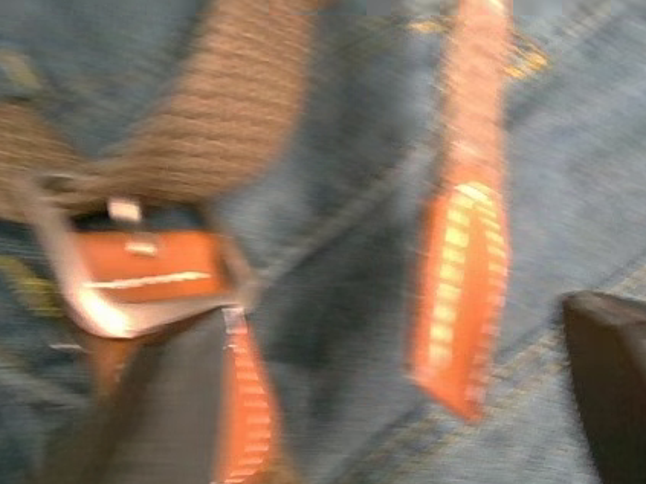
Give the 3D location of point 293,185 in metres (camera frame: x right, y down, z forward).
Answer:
(-0.007, -0.015, 0.160)

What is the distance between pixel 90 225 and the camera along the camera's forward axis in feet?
0.443

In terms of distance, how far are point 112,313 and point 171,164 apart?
38 mm

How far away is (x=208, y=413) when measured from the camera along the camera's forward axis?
83 mm

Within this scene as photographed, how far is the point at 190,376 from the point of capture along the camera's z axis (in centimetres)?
7.8

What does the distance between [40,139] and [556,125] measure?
0.472 ft

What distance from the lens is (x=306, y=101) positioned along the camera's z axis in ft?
0.553

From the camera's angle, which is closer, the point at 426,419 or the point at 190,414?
the point at 190,414

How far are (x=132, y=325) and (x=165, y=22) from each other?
0.338 feet

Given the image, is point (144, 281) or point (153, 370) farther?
point (144, 281)

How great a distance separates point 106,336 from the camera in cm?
11.8

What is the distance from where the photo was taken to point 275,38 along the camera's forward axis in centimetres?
16.1

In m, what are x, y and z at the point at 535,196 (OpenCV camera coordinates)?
(0.063, -0.014, 0.173)

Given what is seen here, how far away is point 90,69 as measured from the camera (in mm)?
172

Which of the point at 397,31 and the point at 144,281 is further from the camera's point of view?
the point at 397,31

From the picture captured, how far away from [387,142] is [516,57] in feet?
0.189

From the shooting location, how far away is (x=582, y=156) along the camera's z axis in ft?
0.587

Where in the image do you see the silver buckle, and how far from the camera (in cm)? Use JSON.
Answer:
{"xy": [90, 301], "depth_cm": 11.9}
